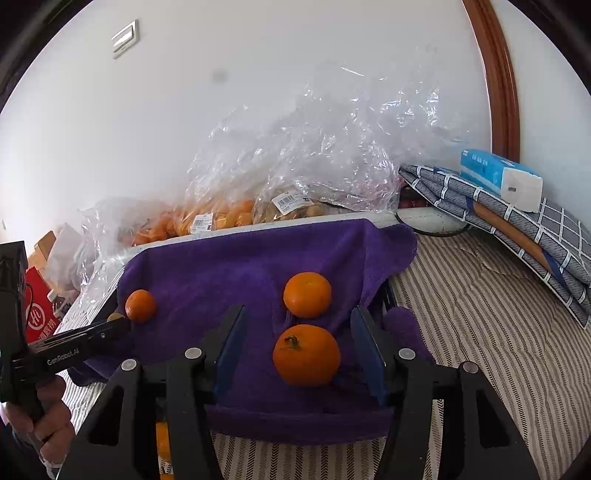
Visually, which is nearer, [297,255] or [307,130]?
[297,255]

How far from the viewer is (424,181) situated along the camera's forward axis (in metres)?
0.251

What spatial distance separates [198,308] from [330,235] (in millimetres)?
165

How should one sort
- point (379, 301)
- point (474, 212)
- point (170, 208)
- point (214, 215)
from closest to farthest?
point (379, 301) → point (474, 212) → point (214, 215) → point (170, 208)

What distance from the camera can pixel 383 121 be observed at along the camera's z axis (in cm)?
20.9

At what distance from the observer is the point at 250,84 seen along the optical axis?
32.2cm

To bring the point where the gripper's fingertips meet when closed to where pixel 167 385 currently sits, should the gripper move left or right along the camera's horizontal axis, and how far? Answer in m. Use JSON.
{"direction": "left", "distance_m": 0.044}

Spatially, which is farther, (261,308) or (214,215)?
(214,215)

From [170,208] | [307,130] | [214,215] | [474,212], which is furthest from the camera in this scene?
[170,208]

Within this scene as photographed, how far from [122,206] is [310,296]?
0.398 m

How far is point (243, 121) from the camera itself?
0.357 meters

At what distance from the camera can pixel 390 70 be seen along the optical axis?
25.0 cm

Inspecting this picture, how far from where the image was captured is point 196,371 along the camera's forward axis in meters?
0.067

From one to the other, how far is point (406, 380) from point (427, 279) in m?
0.168

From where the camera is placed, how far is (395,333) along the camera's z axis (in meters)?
0.131

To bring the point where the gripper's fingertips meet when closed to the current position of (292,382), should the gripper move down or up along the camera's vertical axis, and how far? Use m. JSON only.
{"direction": "down", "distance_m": 0.044}

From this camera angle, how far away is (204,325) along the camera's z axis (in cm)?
20.0

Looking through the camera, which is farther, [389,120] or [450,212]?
[450,212]

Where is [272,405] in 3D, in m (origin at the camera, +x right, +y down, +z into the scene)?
(-0.019, 0.105, 0.128)

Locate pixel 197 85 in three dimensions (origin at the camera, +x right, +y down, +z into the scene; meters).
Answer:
(-0.198, -0.318, 0.317)

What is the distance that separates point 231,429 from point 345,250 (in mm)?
190

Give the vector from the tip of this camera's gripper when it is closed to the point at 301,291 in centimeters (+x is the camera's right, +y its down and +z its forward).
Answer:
(0.0, -0.5, 5.1)

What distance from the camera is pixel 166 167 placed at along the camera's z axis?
0.402m

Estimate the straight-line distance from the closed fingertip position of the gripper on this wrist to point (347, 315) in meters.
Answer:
0.061

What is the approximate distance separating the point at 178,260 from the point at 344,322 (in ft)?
0.783

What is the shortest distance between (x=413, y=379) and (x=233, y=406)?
130 mm

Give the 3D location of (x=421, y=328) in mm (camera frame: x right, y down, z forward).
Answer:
(99, 63, 160)
